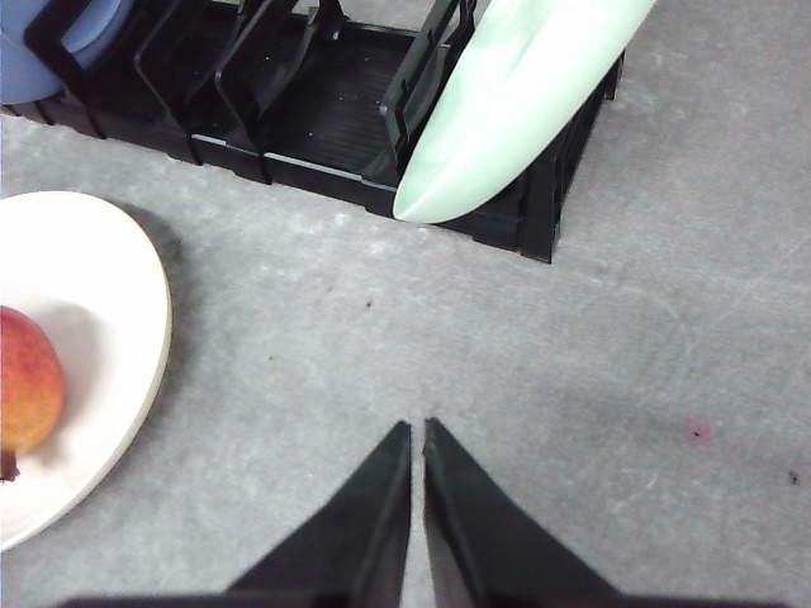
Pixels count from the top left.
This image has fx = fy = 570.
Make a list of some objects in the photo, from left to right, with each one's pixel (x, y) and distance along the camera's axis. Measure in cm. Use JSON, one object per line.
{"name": "blue cup", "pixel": [24, 77], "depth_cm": 33.1}
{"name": "white plate", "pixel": [77, 265], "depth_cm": 33.7}
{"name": "black dish rack", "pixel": [327, 103], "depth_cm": 34.9}
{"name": "light green plate", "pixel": [527, 67], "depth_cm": 15.1}

